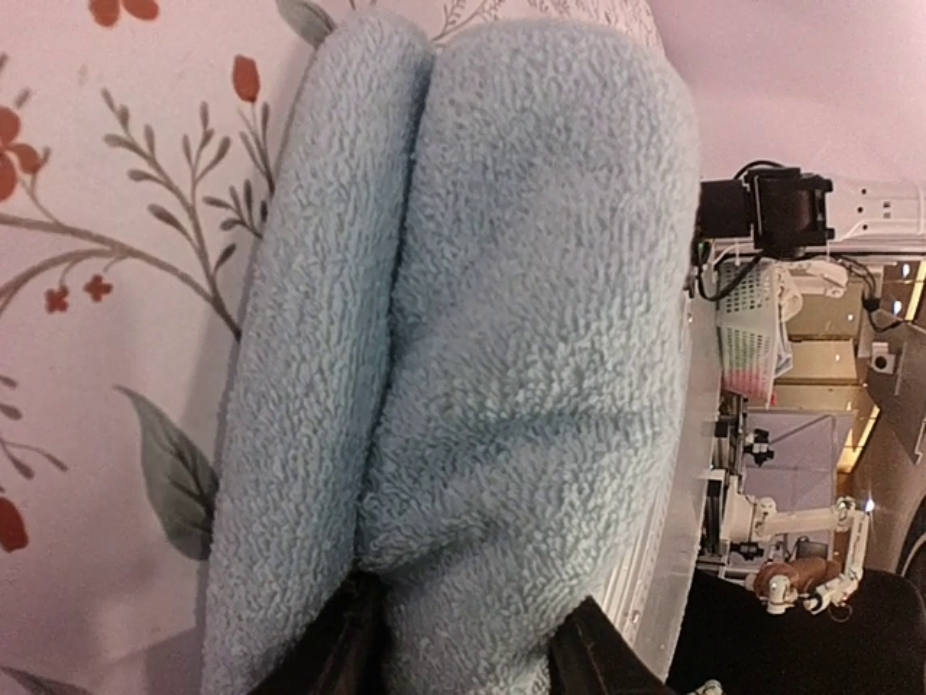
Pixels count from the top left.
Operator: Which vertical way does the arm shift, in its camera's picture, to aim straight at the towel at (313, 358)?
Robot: Up.
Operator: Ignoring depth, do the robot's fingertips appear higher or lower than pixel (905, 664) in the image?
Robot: Higher.
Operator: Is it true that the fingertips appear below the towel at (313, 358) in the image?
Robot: Yes.
